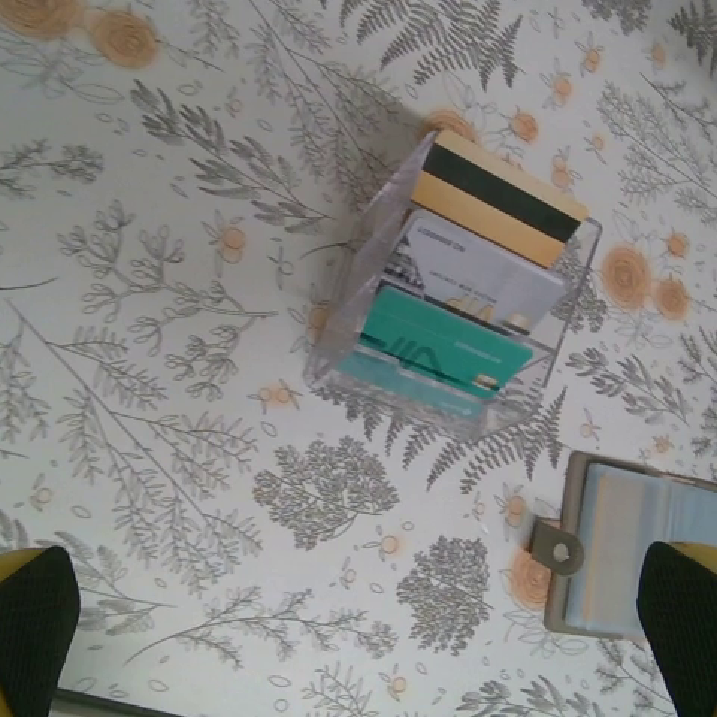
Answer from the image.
Sliding the camera sideways to get the tan-orange credit card at pixel [498, 196] out of the shot quickest, which way should it move, left or right?
left

Coming at the white card at pixel [483, 275] from the side nearest the gripper: is that from the left or right in the image?
left

